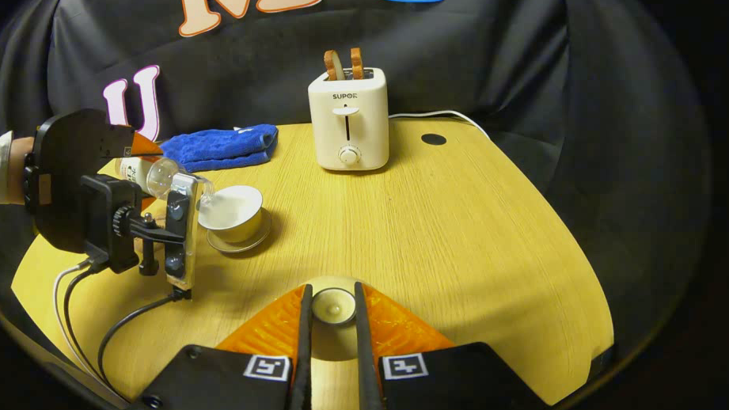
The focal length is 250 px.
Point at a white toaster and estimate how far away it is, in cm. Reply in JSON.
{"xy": [350, 118], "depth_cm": 37.1}
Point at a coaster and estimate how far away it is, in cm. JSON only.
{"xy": [226, 247], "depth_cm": 28.9}
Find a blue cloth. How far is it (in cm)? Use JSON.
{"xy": [209, 149], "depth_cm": 50.8}
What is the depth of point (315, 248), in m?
0.297
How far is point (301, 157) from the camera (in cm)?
50.8
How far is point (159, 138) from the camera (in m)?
0.696
